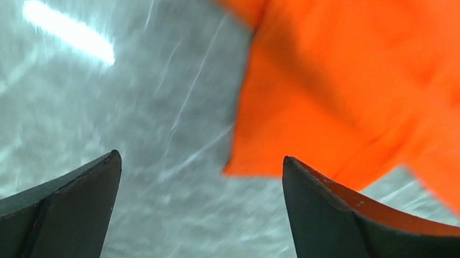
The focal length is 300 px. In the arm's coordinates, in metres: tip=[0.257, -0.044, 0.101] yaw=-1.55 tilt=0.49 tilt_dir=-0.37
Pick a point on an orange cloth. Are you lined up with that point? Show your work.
Orange cloth: pixel (351, 89)
Where the gripper would land: (182, 99)
Gap right in the image ≈ 0.135 m
Gap up in the image ≈ 0.003 m
Image right, in the arm's axes = (cos(yaw), sin(yaw)) = (cos(-1.55), sin(-1.55)) = (0.021, -1.000)
Image up, in the arm's axes = (-sin(yaw), cos(yaw)) = (1.000, 0.021)
Move = gap right × image right + gap up × image up = 0.135 × (0.021, -1.000) + 0.003 × (1.000, 0.021) = (0.006, -0.135) m
Goal = tip + move = (0.257, -0.044) + (0.006, -0.135) = (0.263, -0.179) m
Distance to move = √(0.006² + (-0.135)²) = 0.135 m
Lined up (within 0.02 m)? 0.135 ≥ 0.02, so no
